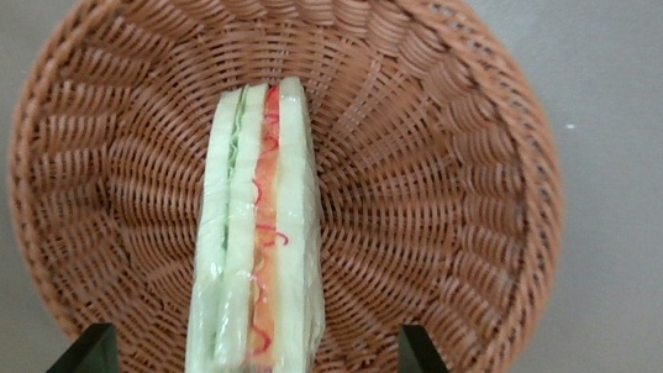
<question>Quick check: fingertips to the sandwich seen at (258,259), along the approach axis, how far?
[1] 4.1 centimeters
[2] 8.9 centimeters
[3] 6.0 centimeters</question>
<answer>[1]</answer>
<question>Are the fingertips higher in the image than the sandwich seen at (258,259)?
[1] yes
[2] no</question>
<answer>[2]</answer>
